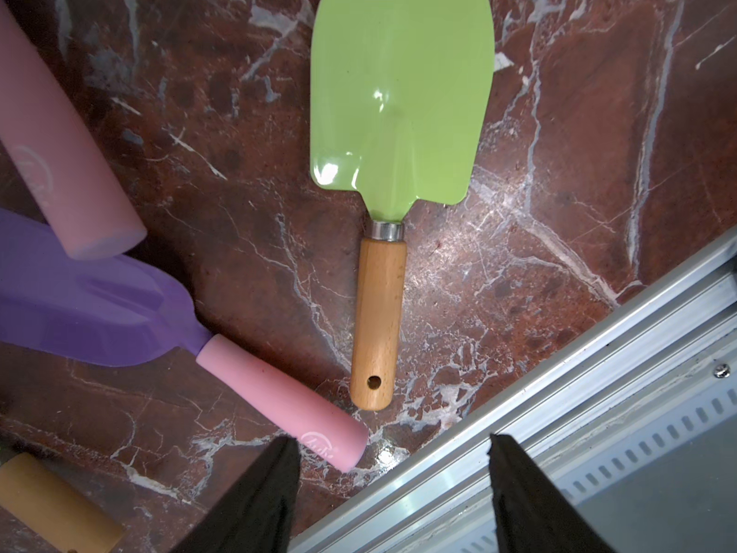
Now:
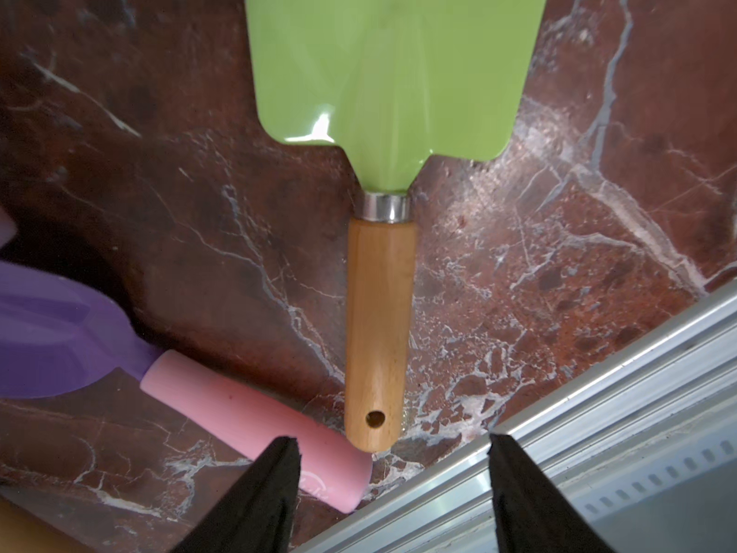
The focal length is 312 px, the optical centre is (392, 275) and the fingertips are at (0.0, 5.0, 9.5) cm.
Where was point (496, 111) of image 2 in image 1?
[457, 173]
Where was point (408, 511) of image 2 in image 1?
[395, 499]
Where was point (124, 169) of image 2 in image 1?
[211, 200]
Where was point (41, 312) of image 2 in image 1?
[132, 298]
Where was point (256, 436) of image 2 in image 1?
[280, 403]
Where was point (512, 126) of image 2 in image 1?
[469, 183]
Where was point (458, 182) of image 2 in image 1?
[435, 217]
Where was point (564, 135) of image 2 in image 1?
[504, 190]
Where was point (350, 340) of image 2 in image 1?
[358, 325]
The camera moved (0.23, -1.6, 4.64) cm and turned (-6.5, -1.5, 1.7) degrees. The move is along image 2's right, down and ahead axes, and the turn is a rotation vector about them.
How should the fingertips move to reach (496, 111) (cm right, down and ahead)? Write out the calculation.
Match in image 1: (457, 173)
Lens distortion: small
Corrected for the turn = (457, 173) rotated by (6.5, 1.5, -1.7) degrees = (465, 129)
Shift in x = 465 - 496 = -31 px
Pixels from centre = 465 - 392 = 73 px
Depth = (focal length * move right - pixels from centre * move ahead) / shift = (312 * 0.23 - 73 * 4.64) / (-31) = (71.76 - 338.72) / (-31) = -266.96 / (-31) = 8.6 cm
Right of the camera ≈ 2.9 cm
Down from the camera ≈ -4.3 cm
Offset = (right, down, depth) - fingertips = (2.9, -4.3, 8.6) - (0.0, 5.0, 9.5) = (2.9, -9.3, -0.9) cm
Between the fingers? no
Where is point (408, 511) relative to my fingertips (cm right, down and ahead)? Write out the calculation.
Match in image 1: (395, 499)
Lens distortion: small
Corrected for the turn = (395, 499) rotated by (6.5, 1.5, -1.7) degrees = (408, 449)
Shift in y = 449 - 511 = -62 px
Pixels from centre = 449 - 275 = 174 px
Depth = (focal length * move down - pixels from centre * move ahead) / shift = (312 * (-1.6) - 174 * 4.64) / (-62) = (-499.2 - 807.36) / (-62) = -1306.56 / (-62) = 21.1 cm
Right of the camera ≈ 1.1 cm
Down from the camera ≈ 14.9 cm
Offset = (right, down, depth) - fingertips = (1.1, 14.9, 21.1) - (0.0, 5.0, 9.5) = (1.1, 9.9, 11.6) cm
Between the fingers? no
